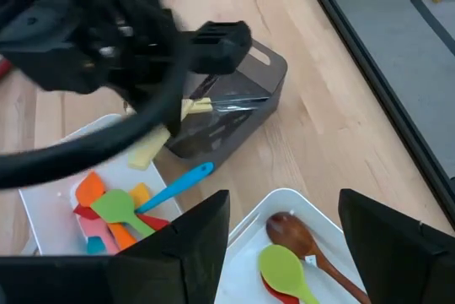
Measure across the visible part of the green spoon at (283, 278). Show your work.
True size ≈ 4.2 cm
Edge pixels: (268, 285), (303, 270)
Size in the image = √((303 − 268)² + (285 − 270)²) = 38 px
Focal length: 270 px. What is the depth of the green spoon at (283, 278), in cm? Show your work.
Distance = focal length × true size ÷ size in the image = 270 × 4.2 ÷ 38 = 29.8 cm
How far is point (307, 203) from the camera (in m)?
0.284
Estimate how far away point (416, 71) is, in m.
1.487
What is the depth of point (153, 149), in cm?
24.2
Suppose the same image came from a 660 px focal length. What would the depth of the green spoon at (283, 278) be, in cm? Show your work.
Distance = focal length × true size ÷ size in the image = 660 × 4.2 ÷ 38 = 72.9 cm
